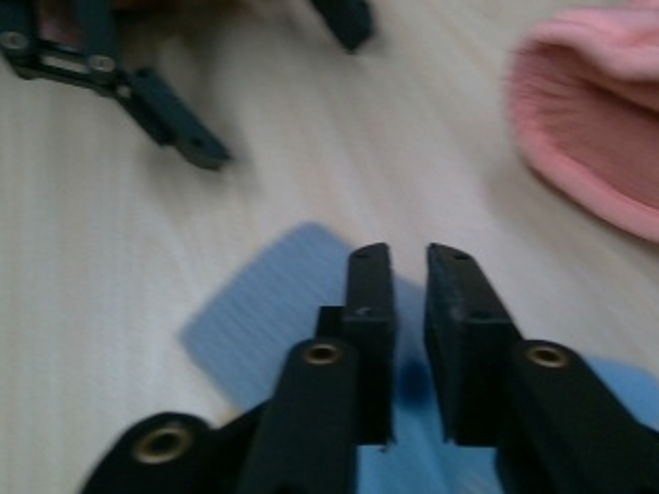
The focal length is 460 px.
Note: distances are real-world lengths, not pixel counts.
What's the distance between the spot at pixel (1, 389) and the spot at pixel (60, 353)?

2.0 cm

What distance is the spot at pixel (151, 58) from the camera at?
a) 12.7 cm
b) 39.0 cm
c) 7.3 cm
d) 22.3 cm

d

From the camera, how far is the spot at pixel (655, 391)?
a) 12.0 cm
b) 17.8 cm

a

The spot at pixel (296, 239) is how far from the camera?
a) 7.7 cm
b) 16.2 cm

b

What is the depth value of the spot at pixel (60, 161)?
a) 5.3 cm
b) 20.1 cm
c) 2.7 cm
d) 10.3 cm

b

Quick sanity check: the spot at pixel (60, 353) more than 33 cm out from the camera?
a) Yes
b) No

b

